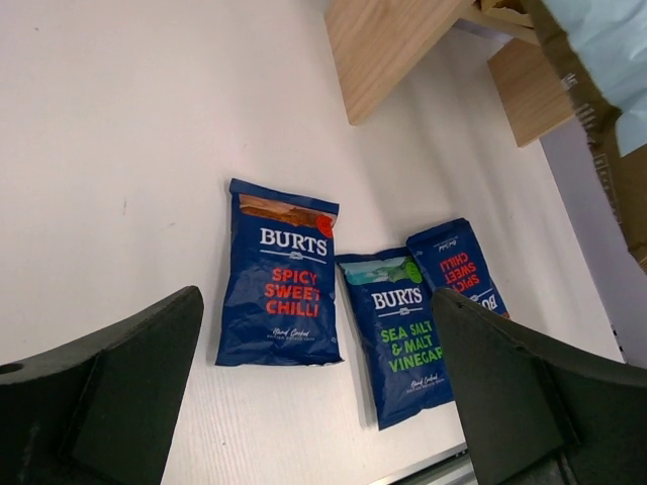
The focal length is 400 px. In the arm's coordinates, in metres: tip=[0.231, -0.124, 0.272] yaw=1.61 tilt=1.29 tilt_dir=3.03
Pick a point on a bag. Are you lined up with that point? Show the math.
Bag: pixel (279, 298)
Where the gripper would land if lowered straight down: (193, 359)
Offset right in the picture ≈ 0.071 m
Offset up in the picture ≈ 0.062 m
Picture right, in the arm's axes = (cos(yaw), sin(yaw)) = (cos(1.61), sin(1.61)) = (-0.039, 0.999)
Picture up, in the arm's axes = (-sin(yaw), cos(yaw)) = (-0.999, -0.039)
Move = offset right × picture right + offset up × picture up = 0.071 × (-0.039, 0.999) + 0.062 × (-0.999, -0.039) = (-0.065, 0.069) m
Goal = tip + move = (0.231, -0.124) + (-0.065, 0.069) = (0.166, -0.055) m
Distance to move = √((-0.065)² + 0.069²) = 0.095 m
Lined up (within 0.02 m)? 0.095 ≥ 0.02, so no
